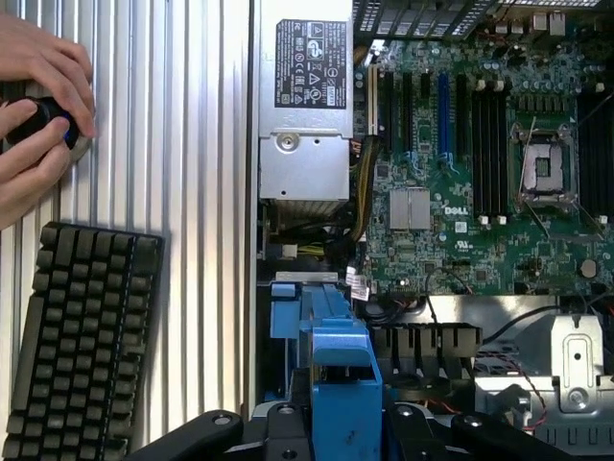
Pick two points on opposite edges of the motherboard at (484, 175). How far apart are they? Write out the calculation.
Actual size ≈ 28.7 cm
Opposite edges: (484, 36), (484, 294)
Size in pixels = 294 - 36 = 258 px
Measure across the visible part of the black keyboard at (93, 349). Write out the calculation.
Actual size ≈ 11.8 cm
Opposite edges: (23, 338), (143, 358)
Size in pixels = √((143 - 23)² + (358 - 338)²) = 122 px
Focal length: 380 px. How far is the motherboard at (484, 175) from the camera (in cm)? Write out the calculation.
Distance = focal length · actual size / size in pixels = 380 · 28.7 / 258 = 42.3 cm
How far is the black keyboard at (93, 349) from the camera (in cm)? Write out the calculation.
Distance = focal length · actual size / size in pixels = 380 · 11.8 / 122 = 36.8 cm
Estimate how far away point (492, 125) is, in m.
0.413
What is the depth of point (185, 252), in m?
0.418
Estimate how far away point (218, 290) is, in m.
0.417
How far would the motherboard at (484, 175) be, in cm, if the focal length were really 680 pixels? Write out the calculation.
Distance = focal length · actual size / size in pixels = 680 · 28.7 / 258 = 75.6 cm
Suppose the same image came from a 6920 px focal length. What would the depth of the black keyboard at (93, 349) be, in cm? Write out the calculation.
Distance = focal length · actual size / size in pixels = 6920 · 11.8 / 122 = 669.3 cm
